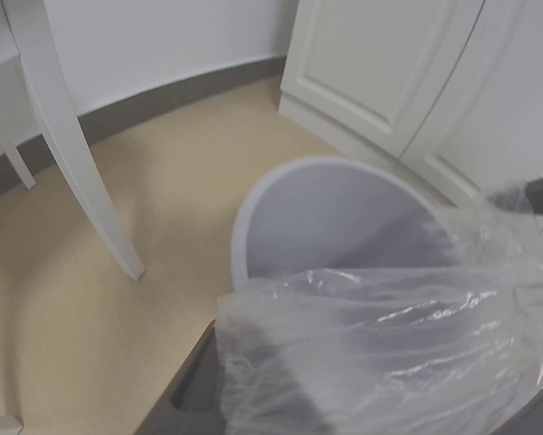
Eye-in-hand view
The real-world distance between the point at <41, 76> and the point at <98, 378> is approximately 37 centimeters.
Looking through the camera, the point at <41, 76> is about 9 centimeters away.
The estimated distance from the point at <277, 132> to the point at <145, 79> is 41 centimeters.
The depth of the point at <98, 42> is 34 centimeters.
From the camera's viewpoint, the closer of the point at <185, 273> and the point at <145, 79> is the point at <185, 273>.
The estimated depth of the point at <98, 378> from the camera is 24 centimeters.
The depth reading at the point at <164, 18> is 42 centimeters.
